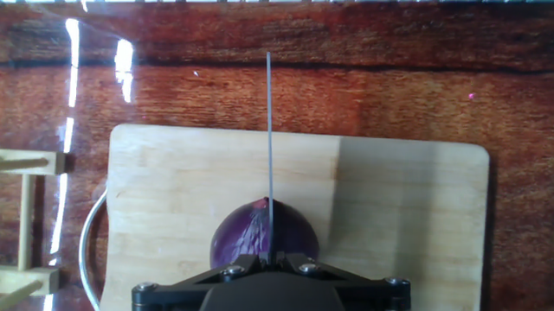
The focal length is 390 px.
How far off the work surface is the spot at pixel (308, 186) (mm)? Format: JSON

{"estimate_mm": 17}

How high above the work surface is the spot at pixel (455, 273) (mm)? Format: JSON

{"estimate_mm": 16}

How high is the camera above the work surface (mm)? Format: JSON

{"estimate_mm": 365}

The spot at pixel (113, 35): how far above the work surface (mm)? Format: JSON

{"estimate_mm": 0}

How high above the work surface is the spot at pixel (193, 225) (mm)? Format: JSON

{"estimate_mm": 17}

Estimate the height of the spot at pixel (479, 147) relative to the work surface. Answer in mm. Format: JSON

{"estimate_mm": 16}

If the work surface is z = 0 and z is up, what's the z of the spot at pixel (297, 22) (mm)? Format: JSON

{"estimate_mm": 0}

